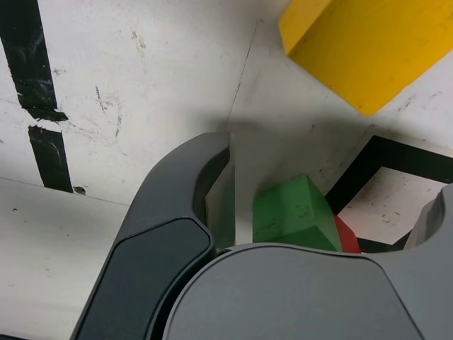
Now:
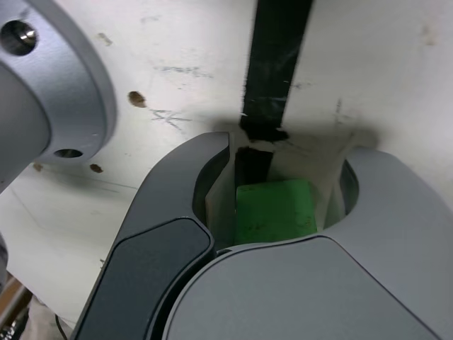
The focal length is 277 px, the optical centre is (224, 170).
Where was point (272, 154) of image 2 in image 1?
[60, 133]
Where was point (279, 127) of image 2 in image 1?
[57, 109]
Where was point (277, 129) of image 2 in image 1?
[55, 111]
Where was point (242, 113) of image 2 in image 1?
[17, 92]
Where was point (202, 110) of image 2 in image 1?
out of view
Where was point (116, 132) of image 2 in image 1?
out of view
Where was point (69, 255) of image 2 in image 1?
out of view
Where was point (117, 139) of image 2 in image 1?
out of view
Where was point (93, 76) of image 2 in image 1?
out of view
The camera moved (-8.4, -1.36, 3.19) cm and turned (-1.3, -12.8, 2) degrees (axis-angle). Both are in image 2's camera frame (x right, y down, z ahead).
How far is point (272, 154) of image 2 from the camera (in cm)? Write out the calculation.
Same point in image 1: (60, 133)
Lens distortion: small
Without the rotation = (60, 133) rotated by (1.3, 12.8, -2) degrees = (133, 135)
Disparity in x = 133 - 272 = -139 px
Pixels from centre = 133 - 224 = -91 px
Depth = (focal length * move right - pixels from centre * move ahead) / disparity = (277 * (-8.4) - (-91) * 3.19) / (-139) = (-2326.8 - (-290.29)) / (-139) = -2036.51 / (-139) = 14.7 cm
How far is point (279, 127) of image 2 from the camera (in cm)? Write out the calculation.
Same point in image 1: (57, 109)
Lens distortion: small
Without the rotation = (57, 109) rotated by (1.3, 12.8, -2) degrees = (130, 113)
Disparity in x = 130 - 279 = -149 px
Pixels from centre = 130 - 224 = -94 px
Depth = (focal length * move right - pixels from centre * move ahead) / disparity = (277 * (-8.4) - (-94) * 3.19) / (-149) = (-2326.8 - (-299.86)) / (-149) = -2026.94 / (-149) = 13.6 cm
